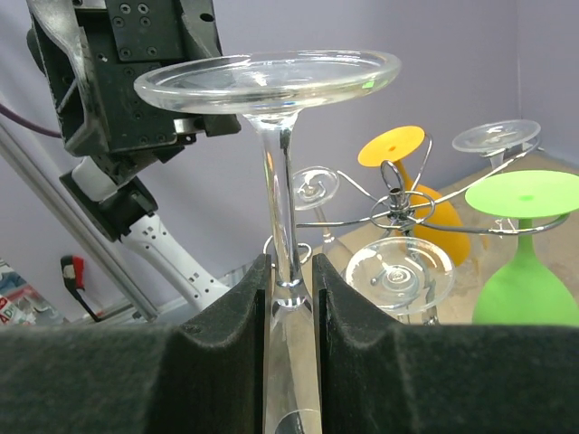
How far does the camera sit from point (52, 83), in centimeters? Answer in a sentence.
The camera is 19.1 centimeters from point (52, 83).
what is distance of point (555, 282) to the camera
I need it in centimeters. Tell me briefly.
About 25.7 centimeters.
Range to point (125, 191), in centimeters? Tell me briefly.
Depth: 55.0 centimeters.
How much distance separates the camera from point (170, 317), in centimeters? Tell me briefly.
About 86.1 centimeters from the camera.
Could you estimate how far point (360, 15) is from the camera, in centimeters? Answer in a sentence.
It's roughly 69.2 centimeters from the lens.
Can you tell me whether point (532, 268) or point (67, 254) is closer to the camera? Tell me briefly.
Point (532, 268), it seems.
